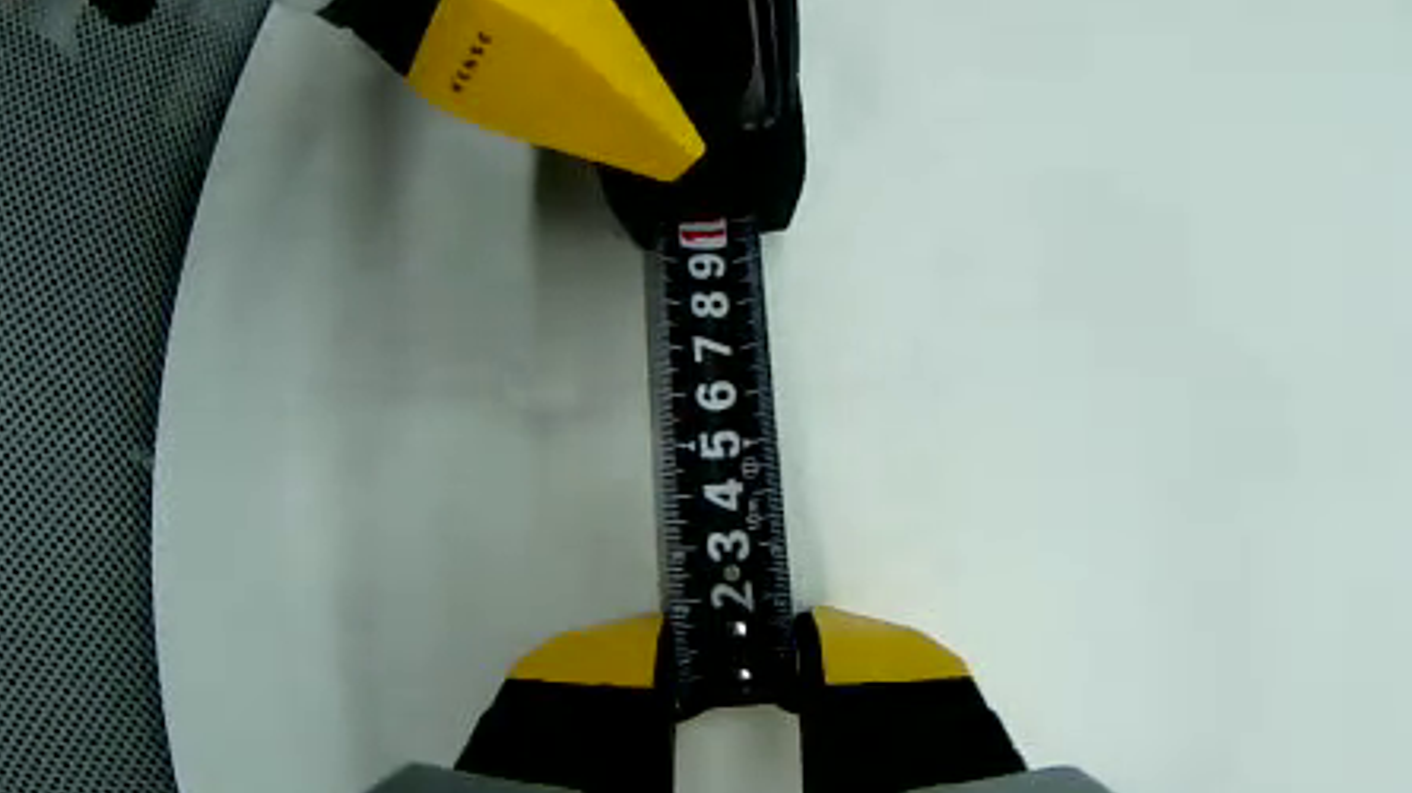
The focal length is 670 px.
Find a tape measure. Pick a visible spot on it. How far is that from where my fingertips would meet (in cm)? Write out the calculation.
Where the fingertips would meet: at (763, 605), depth ≈ 12.5 cm
Tape measure: at (728, 607), depth ≈ 11.0 cm
Ahead = object depth − fingertip depth = 11.0 − 12.5 = -1.5 cm
Right of the fingertips ≈ -0.7 cm
Down from the fingertips ≈ -0.7 cm
Distance = √(ahead² + right² + down²) = √((-1.5)² + (-0.7)² + (-0.7)²) = 1.8 cm
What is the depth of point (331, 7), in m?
0.091
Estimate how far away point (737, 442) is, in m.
0.121
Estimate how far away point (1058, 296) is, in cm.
14.7
